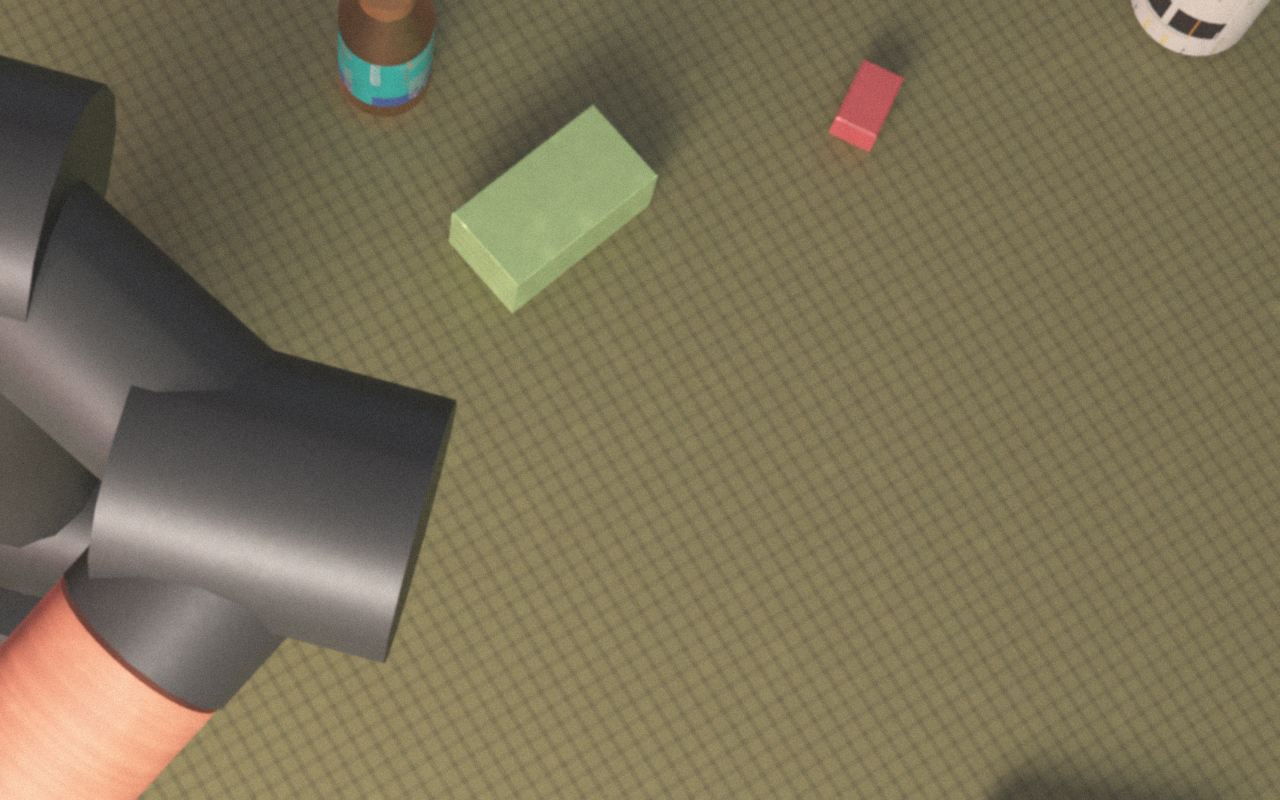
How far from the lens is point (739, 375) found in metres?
1.420

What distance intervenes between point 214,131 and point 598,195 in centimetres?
21.5

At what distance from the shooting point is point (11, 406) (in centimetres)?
103.7

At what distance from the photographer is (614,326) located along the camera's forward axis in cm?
142.1

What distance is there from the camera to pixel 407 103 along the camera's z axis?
1.431m

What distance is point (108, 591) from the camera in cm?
90.3

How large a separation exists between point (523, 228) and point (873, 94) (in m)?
0.217

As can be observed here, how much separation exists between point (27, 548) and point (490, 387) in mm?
287

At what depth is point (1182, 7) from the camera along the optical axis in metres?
1.452

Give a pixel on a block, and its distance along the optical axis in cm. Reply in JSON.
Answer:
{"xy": [552, 208], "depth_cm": 138.7}

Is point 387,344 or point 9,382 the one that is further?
point 387,344

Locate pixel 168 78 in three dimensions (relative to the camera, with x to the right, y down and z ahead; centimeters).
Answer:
(-25.7, -17.5, 143.3)

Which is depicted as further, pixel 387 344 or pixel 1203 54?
pixel 1203 54

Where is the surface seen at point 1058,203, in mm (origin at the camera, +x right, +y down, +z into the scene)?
(234, -110, 1469)

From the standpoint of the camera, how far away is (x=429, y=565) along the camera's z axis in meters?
1.373

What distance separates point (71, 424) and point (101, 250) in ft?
0.197

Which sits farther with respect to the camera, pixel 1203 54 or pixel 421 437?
pixel 1203 54

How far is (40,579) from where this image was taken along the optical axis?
1224 mm
